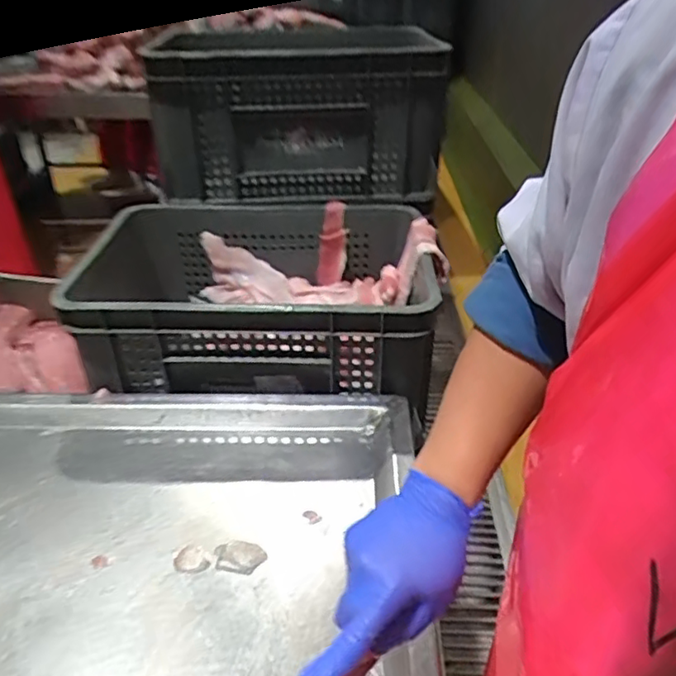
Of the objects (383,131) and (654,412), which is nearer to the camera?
(654,412)

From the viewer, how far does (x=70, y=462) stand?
761mm

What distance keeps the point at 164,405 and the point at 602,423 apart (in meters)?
0.648

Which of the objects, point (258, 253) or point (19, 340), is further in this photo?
point (19, 340)

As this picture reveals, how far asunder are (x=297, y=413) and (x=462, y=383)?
0.366 m

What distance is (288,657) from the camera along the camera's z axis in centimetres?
55.1

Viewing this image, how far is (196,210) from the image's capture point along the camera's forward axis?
106.3 cm

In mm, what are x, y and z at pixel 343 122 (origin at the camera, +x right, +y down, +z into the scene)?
(10, -391, 1089)

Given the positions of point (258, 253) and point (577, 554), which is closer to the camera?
point (577, 554)

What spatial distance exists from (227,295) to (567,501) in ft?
3.039

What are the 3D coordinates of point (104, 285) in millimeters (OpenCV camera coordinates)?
(-397, -89, 1018)

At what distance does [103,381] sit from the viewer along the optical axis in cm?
83.4

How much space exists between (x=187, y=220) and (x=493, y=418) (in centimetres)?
75.3

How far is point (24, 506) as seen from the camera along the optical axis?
70.8cm

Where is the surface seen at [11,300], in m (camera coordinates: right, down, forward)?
(-0.865, -0.100, 1.591)

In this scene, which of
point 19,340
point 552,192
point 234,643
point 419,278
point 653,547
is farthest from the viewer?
point 19,340

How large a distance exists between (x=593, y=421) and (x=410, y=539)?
0.198 m

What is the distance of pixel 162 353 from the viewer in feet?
2.673

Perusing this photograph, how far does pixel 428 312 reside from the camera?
0.786m

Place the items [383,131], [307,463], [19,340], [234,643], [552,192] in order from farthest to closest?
1. [19,340]
2. [383,131]
3. [307,463]
4. [234,643]
5. [552,192]

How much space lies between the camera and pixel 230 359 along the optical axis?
83.2 centimetres

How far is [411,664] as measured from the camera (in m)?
0.523

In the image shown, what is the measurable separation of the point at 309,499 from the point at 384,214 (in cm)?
58.2
